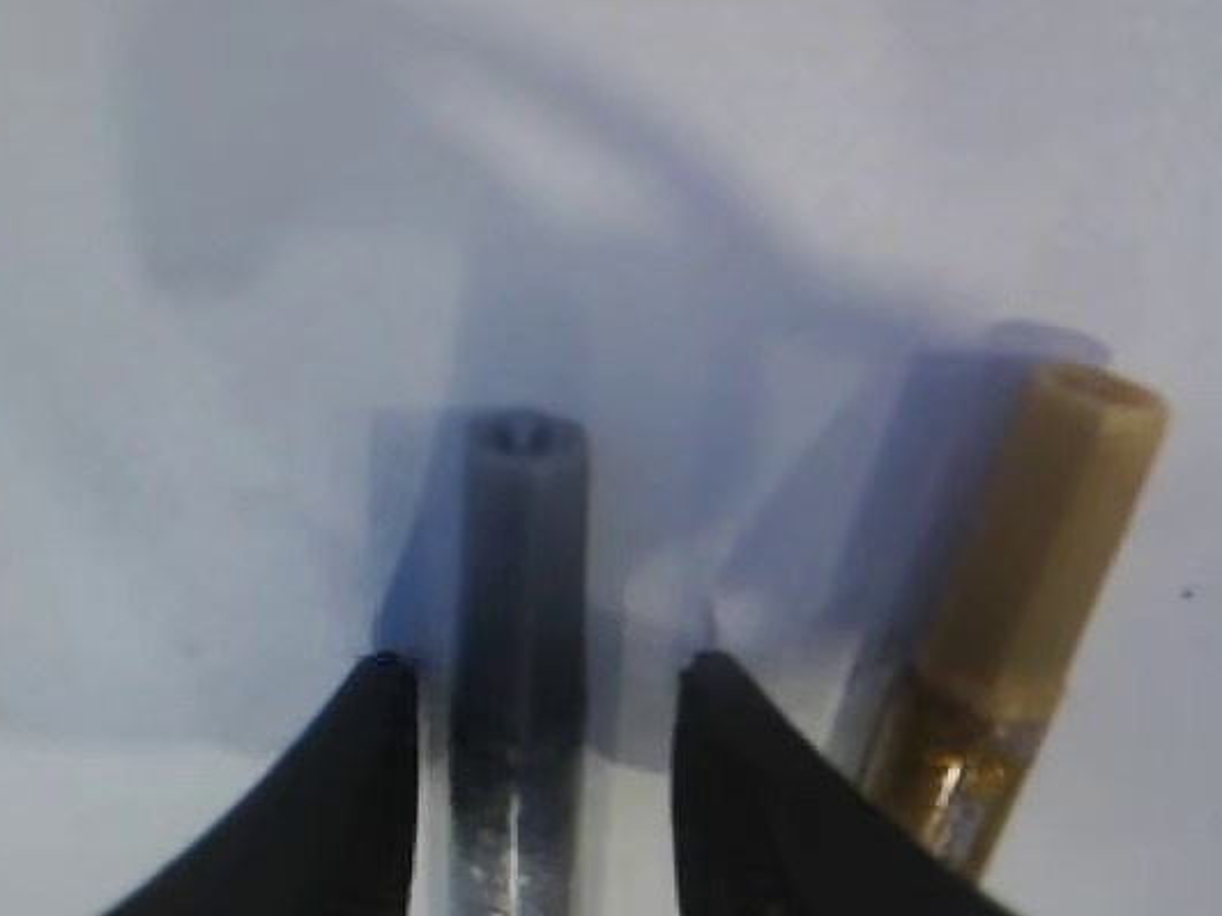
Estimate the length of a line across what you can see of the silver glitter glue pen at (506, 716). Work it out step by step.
Actual size ≈ 1.5 cm
Endpoints: (444, 716), (585, 717)
Size in the image = √((585 - 444)² + (717 - 716)²) = 141 px
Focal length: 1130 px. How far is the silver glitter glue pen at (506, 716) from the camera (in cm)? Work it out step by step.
Depth = focal length × actual size / size in the image = 1130 × 1.5 / 141 = 12.0 cm
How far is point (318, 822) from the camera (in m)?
0.085
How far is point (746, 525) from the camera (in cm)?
11.4
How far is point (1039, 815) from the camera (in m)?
0.130
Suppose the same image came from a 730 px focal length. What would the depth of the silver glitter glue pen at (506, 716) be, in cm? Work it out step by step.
Depth = focal length × actual size / size in the image = 730 × 1.5 / 141 = 7.8 cm
